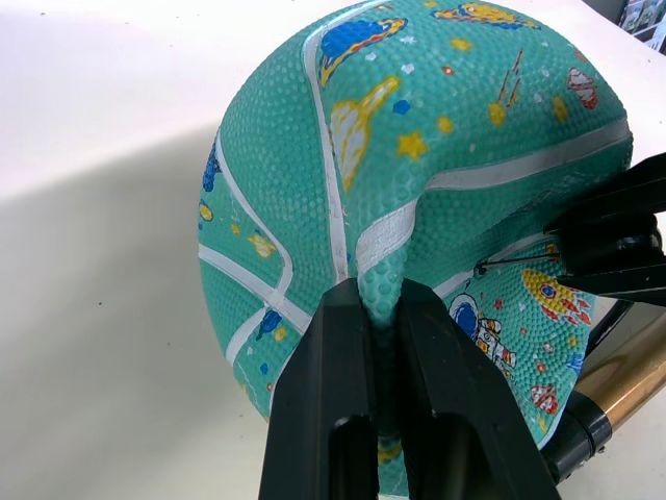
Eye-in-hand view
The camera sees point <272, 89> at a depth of 10.5 cm.
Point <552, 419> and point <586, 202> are 7.9 cm apart.
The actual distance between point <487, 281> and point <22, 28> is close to 33.9 cm.
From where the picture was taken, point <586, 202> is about 14.1 cm away.
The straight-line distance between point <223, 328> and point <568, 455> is 16.5 cm.
